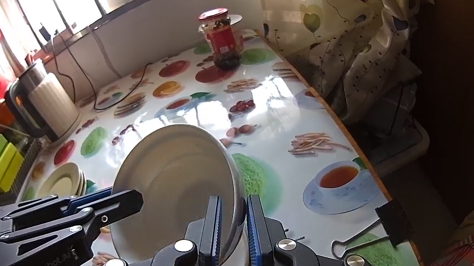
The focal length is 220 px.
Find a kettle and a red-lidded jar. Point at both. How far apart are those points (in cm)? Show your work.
Kettle: pixel (45, 110), depth ~ 44.9 cm
Red-lidded jar: pixel (215, 21), depth ~ 41.6 cm
Difference in the image plane ~ 49.8 cm
Depth difference = 44.9 - 41.6 = 3.3 cm
Distance = sqrt(difference in the image plane**2 + depth difference**2) = sqrt(49.8**2 + 3.3**2) = 49.9 cm
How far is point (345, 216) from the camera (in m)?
0.214
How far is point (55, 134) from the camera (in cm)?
49.5
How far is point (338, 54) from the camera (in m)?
0.491
